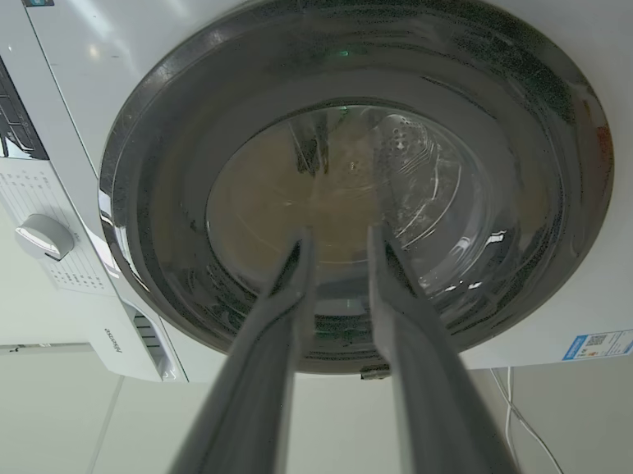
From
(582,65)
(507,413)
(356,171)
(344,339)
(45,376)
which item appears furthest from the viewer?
(45,376)

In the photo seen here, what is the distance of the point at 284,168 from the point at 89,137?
190 millimetres

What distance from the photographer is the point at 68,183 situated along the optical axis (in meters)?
0.441

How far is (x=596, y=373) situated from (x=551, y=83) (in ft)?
2.135

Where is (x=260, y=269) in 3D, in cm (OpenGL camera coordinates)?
(-6.6, -3.8, -49.2)

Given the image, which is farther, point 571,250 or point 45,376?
point 45,376

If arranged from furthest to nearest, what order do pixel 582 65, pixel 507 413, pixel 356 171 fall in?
pixel 507 413
pixel 356 171
pixel 582 65

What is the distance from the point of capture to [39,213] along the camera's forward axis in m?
0.479

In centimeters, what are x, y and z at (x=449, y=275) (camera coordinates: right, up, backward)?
(16.2, -4.6, -49.4)

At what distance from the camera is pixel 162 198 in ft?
1.235

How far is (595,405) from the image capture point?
749 mm

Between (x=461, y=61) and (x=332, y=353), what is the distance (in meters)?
0.389

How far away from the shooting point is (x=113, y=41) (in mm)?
324

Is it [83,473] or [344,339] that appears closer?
[344,339]

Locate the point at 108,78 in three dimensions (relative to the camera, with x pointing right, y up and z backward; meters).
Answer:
(-0.176, 0.135, -0.345)

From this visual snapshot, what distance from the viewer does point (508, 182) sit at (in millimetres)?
378

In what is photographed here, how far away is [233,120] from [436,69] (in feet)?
0.539

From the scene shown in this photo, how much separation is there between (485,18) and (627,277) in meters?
0.410

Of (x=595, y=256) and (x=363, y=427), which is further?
(x=363, y=427)

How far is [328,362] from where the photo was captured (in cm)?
54.5

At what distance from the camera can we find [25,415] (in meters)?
1.404

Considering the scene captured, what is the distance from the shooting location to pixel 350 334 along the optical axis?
53.6 centimetres

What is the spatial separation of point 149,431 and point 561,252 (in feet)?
4.401
